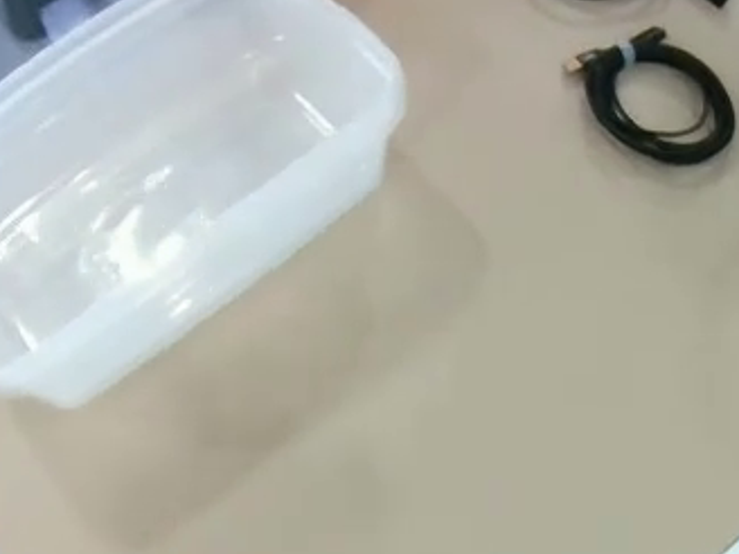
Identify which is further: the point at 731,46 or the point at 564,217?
the point at 731,46

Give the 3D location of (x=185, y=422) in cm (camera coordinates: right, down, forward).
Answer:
(-12.4, 9.6, 53.6)

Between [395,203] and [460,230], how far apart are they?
0.172 feet

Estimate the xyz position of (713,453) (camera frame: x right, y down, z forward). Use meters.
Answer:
(0.229, 0.114, 0.503)

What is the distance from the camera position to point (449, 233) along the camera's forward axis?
0.587 metres

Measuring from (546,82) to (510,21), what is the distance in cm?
7.3

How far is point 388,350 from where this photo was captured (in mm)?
549

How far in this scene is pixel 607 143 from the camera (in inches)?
24.24

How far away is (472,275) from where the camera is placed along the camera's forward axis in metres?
0.571

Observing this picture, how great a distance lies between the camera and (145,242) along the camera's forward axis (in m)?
0.590

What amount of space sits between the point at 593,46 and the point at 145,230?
395mm

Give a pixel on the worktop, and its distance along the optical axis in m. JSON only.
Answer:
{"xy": [440, 395], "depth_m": 0.534}

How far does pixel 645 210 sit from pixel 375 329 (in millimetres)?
222

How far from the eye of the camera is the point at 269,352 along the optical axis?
21.83 inches

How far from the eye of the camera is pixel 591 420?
0.519m

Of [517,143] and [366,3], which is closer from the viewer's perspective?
[517,143]

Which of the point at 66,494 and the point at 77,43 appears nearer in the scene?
the point at 66,494

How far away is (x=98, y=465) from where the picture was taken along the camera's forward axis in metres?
0.526
